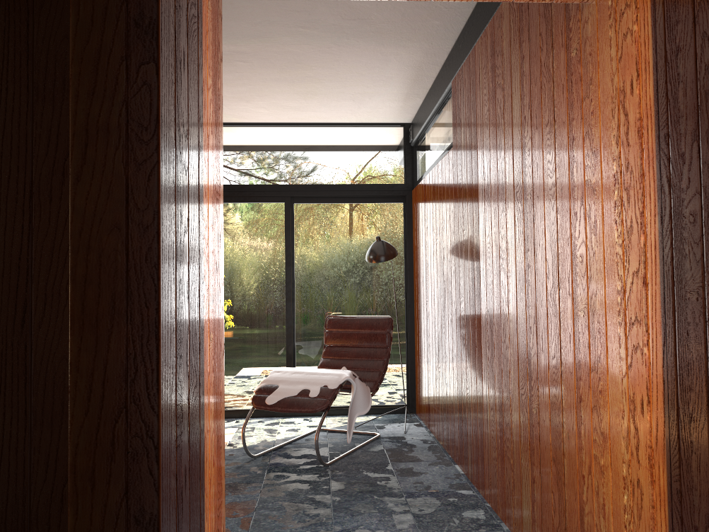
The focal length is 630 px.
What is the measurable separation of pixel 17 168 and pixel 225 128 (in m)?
4.00

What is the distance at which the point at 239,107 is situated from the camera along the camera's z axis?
508 centimetres

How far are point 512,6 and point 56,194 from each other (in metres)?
2.01

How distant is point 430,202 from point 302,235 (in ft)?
4.55

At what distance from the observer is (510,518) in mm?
2804

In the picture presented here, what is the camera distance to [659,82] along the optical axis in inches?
60.6

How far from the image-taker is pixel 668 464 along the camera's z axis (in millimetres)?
1522

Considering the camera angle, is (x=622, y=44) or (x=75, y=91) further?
(x=622, y=44)

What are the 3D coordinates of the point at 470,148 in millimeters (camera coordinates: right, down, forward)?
(638, -643, 3445)

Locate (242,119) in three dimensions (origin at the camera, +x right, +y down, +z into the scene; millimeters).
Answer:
(-964, -1267, 5416)

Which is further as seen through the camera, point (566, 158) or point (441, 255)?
point (441, 255)

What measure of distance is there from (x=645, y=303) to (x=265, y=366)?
4.21 m

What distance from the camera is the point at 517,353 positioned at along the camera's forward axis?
8.78 feet

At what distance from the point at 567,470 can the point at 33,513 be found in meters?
1.64

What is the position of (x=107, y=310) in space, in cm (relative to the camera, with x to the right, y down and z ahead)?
(-42, 8, 107)

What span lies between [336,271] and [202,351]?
13.5ft

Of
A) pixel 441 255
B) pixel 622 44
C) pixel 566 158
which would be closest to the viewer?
pixel 622 44

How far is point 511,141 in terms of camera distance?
2.72 meters

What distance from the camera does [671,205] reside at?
1494 millimetres

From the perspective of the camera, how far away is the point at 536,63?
2.40 metres

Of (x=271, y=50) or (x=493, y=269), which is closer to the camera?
(x=493, y=269)

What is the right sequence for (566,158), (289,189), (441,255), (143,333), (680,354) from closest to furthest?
(143,333) < (680,354) < (566,158) < (441,255) < (289,189)

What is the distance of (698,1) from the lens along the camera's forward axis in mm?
1379
